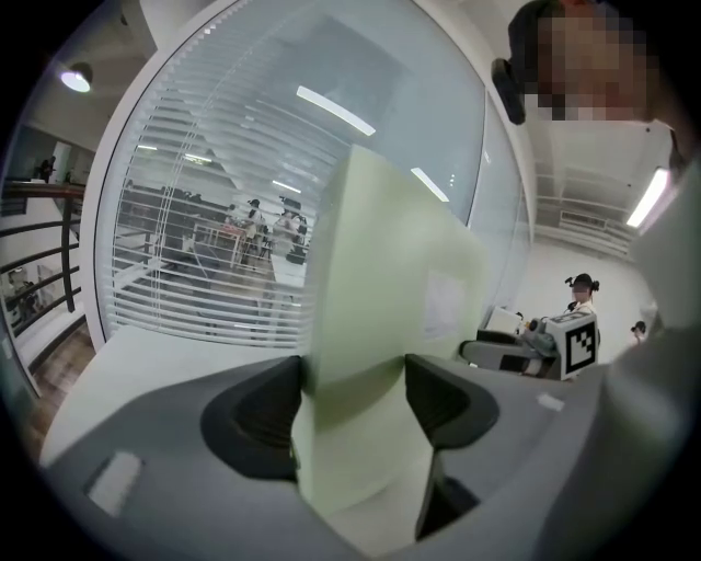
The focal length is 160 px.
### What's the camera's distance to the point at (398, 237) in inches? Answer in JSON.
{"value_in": 3.3}

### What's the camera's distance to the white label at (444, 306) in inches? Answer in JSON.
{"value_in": 4.4}

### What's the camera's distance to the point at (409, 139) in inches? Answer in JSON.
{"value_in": 15.2}

